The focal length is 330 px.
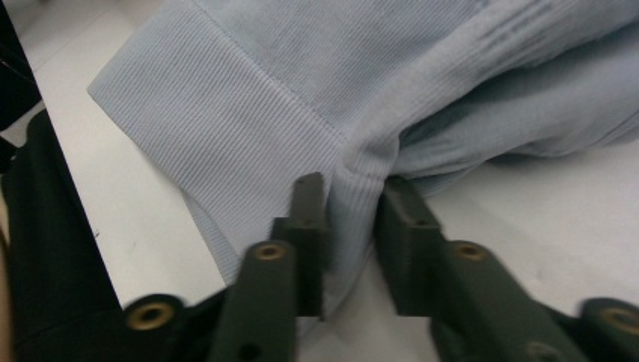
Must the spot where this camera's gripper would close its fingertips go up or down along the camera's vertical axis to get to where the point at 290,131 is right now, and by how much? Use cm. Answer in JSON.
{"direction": "up", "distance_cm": 2.3}

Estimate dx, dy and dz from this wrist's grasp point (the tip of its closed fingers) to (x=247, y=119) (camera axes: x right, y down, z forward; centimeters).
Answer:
(-3.4, -2.8, 0.3)

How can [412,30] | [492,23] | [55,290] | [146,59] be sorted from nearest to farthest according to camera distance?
[492,23]
[412,30]
[146,59]
[55,290]

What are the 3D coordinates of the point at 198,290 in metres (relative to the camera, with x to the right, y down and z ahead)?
(-0.048, 0.043, 0.129)

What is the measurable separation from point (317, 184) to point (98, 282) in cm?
21.9

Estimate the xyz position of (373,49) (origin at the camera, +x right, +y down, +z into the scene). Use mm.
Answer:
(17, -42, 105)

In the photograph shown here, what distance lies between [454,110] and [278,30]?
6.6 centimetres

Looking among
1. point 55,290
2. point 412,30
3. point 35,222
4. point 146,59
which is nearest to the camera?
point 412,30

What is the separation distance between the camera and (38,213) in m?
0.256

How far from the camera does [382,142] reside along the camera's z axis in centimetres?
8.5

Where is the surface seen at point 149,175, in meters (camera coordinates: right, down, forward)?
(-0.083, -0.002, 0.160)

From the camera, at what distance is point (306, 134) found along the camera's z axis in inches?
4.25

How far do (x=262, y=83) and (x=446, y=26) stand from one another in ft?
0.199

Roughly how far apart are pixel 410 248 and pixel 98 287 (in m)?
0.243

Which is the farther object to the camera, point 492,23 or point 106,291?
point 106,291

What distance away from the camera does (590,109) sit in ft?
0.276

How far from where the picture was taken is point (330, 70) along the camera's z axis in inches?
4.28

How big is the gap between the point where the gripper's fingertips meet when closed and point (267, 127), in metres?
0.036

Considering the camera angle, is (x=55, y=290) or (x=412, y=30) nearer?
(x=412, y=30)

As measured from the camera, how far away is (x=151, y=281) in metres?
0.139

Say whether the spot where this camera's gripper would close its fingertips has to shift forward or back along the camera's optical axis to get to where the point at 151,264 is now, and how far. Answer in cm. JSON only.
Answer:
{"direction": "forward", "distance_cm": 3.0}

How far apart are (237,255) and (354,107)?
0.066 meters

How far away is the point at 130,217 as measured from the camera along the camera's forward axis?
0.507ft

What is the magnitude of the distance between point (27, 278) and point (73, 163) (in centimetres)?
11.5

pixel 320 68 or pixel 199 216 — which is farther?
pixel 199 216

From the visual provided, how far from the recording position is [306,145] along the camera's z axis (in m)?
0.108

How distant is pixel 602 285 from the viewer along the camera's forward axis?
0.095 meters
